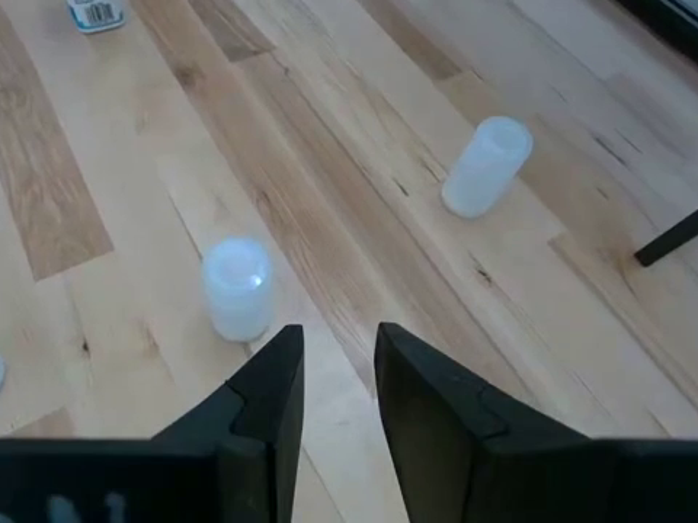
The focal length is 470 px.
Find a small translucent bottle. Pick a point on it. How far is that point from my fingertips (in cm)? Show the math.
Where the fingertips would meet: pixel (341, 344), depth: about 10.9 cm
Small translucent bottle: pixel (237, 263), depth: about 21.4 cm
Forward = object depth - fingertip depth = 21.4 - 10.9 = 10.5 cm
Right of the fingertips: about -3.6 cm
Down from the fingertips: about -1.8 cm
Total distance = sqrt(forward^2 + right^2 + down^2) = sqrt(10.5^2 + (-3.6)^2 + (-1.8)^2) = 11.2 cm
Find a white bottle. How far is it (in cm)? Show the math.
Position in the image: (492, 159)
Opposite edges: (457, 214), (516, 121)
Apparent size = sqrt((516 - 457)^2 + (214 - 121)^2) = 110 px
Actual size: about 6.6 cm
Depth = focal length * actual size / apparent size = 470 * 6.6 / 110 = 28.2 cm
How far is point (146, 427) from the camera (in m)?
0.237
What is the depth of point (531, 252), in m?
0.302
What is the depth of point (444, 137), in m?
0.343
